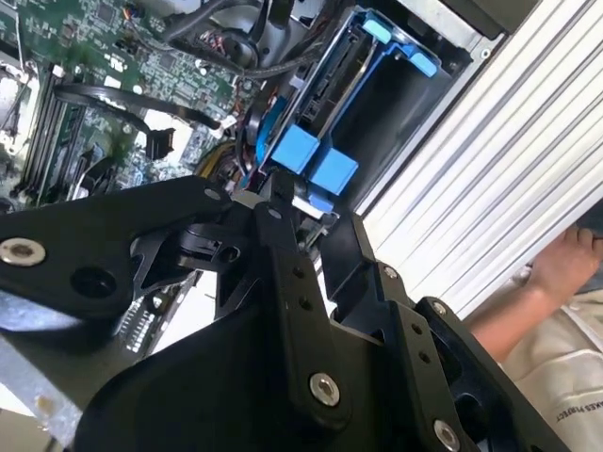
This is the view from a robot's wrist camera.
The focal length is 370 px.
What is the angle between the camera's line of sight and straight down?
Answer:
31°
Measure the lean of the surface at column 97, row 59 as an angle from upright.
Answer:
88°
